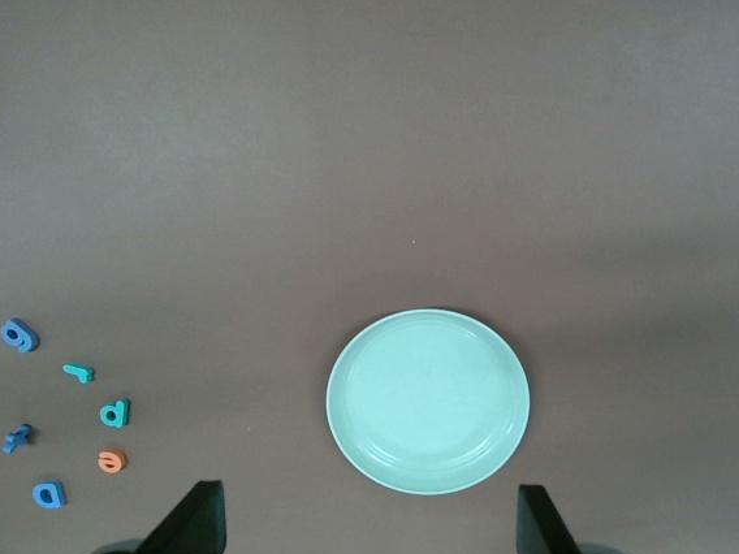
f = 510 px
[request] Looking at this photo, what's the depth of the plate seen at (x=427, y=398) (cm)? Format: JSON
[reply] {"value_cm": 50.9}
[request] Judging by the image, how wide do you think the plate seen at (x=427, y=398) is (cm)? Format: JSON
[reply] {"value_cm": 19.7}
